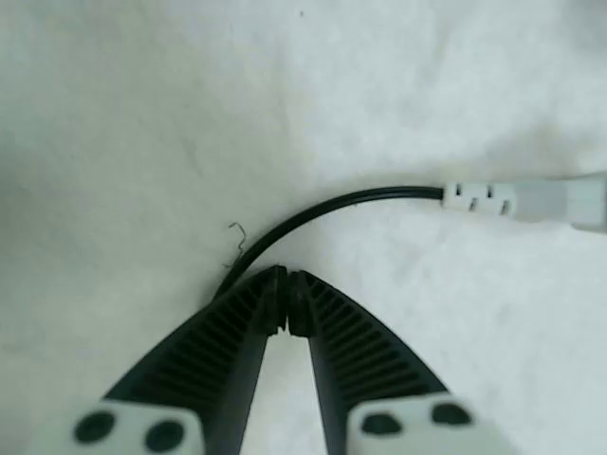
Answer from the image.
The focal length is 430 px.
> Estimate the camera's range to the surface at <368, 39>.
0.107 m from the camera.
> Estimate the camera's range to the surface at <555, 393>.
0.136 m from the camera.
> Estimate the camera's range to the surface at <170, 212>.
0.119 m from the camera.
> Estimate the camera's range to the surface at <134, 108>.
0.111 m from the camera.
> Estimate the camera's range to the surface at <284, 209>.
0.118 m from the camera.
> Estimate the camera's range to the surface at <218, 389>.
0.084 m from the camera.
